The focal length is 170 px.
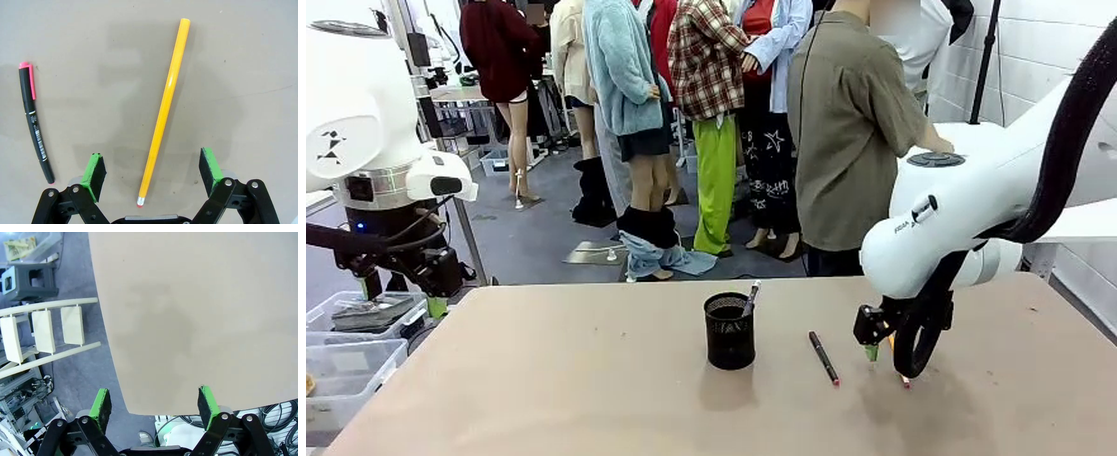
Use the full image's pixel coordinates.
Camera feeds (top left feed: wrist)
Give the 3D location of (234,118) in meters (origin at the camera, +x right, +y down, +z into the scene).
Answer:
(0.079, 0.002, 0.142)

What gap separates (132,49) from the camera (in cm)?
12.4

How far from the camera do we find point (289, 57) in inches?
4.82

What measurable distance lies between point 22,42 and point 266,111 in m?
0.25

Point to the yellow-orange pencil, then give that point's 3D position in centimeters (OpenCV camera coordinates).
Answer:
(165, 112), at (1.3, -0.3, 13.5)

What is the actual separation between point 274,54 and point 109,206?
241 millimetres

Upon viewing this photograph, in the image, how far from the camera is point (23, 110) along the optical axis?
138mm

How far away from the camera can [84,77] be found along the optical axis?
130mm

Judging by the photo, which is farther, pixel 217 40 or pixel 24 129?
pixel 24 129

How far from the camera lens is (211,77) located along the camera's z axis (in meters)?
0.13

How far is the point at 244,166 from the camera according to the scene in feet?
0.53

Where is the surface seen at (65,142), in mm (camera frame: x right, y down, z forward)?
(-81, 26, 149)

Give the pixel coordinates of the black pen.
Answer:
(35, 124)

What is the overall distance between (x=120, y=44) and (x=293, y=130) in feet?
0.69

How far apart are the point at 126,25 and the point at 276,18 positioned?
14.5cm

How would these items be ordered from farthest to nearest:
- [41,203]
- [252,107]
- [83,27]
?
1. [252,107]
2. [83,27]
3. [41,203]

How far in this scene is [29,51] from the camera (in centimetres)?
12.1

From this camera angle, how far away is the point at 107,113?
140 mm
